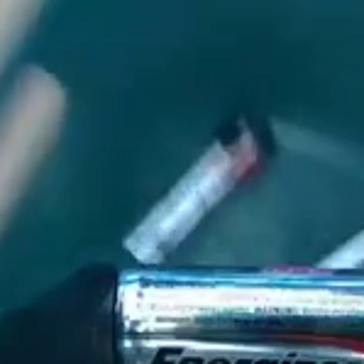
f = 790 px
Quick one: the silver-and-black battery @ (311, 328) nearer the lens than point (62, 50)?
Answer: yep
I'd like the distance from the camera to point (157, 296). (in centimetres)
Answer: ~10 centimetres
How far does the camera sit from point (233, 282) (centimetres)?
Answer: ~10 centimetres
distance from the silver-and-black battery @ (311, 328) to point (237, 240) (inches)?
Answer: ~5 inches
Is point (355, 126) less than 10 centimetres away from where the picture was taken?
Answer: nope
